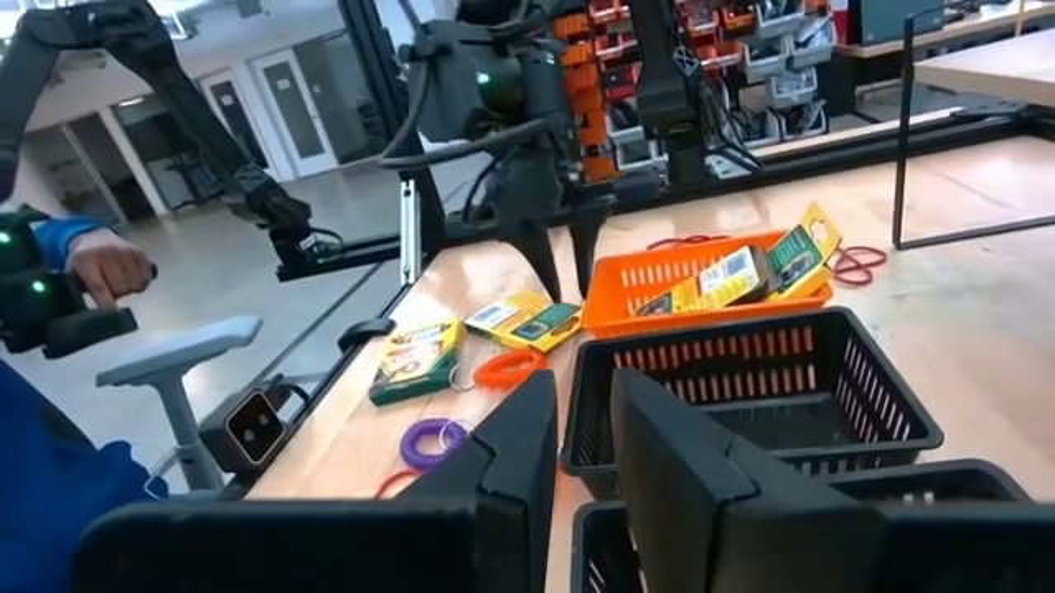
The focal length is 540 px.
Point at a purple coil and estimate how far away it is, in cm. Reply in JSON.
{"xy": [431, 427], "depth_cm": 38.6}
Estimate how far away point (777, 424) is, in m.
0.309
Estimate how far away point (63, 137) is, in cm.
363.6
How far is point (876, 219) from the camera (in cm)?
51.6
